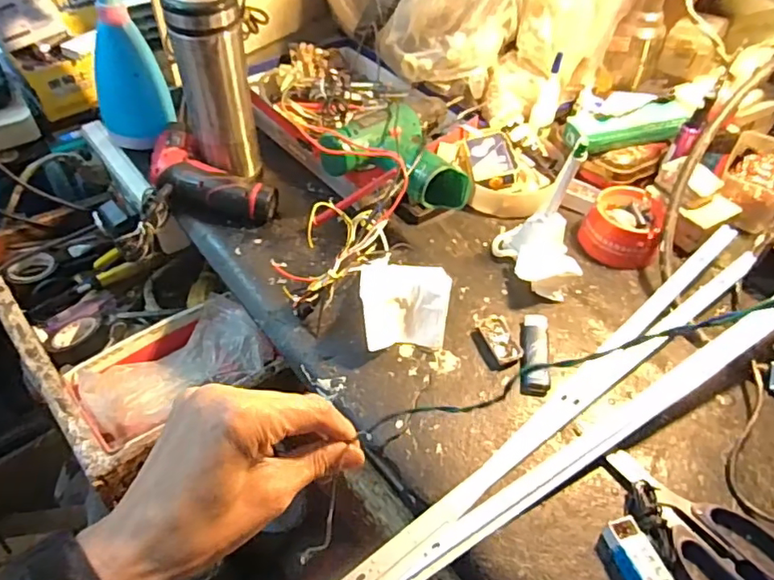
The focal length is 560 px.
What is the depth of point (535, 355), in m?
0.520
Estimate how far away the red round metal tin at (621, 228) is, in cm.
62.5
